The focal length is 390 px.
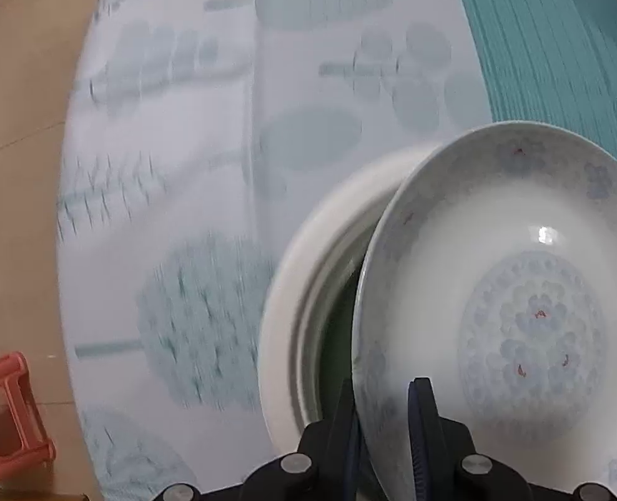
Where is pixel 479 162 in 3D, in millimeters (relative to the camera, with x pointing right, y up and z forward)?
(64, 35, 135)

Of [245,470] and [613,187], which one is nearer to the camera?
[613,187]

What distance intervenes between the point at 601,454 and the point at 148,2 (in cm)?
35.6

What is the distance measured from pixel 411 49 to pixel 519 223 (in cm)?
12.1

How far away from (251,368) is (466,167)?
0.425 feet

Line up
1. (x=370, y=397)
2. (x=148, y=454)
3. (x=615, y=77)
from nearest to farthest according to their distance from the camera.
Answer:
(x=370, y=397), (x=148, y=454), (x=615, y=77)

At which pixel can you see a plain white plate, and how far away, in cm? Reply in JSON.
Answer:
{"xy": [290, 321], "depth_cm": 17.0}

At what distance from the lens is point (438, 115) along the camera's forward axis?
0.190 m

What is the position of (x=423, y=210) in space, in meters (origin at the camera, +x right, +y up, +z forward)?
(0.041, 0.015, 0.133)

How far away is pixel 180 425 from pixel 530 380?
0.166 m

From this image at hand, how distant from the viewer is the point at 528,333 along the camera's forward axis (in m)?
0.138

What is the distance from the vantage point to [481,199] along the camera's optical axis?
14.0cm

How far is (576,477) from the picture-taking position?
12.2 cm

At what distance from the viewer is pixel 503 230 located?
0.142 m

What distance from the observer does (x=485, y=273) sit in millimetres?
139

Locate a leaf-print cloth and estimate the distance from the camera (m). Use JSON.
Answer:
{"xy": [183, 133], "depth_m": 0.184}

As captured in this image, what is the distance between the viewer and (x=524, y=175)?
0.140 meters

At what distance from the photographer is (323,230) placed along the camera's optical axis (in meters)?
0.176

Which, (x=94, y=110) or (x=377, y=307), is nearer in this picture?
(x=377, y=307)
